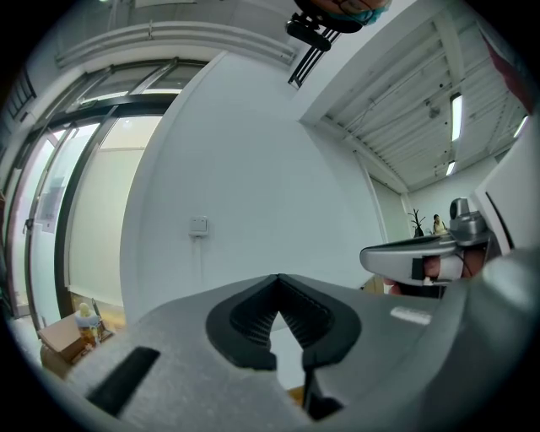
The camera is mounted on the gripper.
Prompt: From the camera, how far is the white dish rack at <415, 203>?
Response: No white dish rack in this image

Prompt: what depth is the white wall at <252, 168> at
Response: 0.748 meters

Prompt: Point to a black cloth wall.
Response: No black cloth wall in this image

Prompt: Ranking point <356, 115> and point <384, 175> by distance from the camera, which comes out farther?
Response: Point <384, 175>

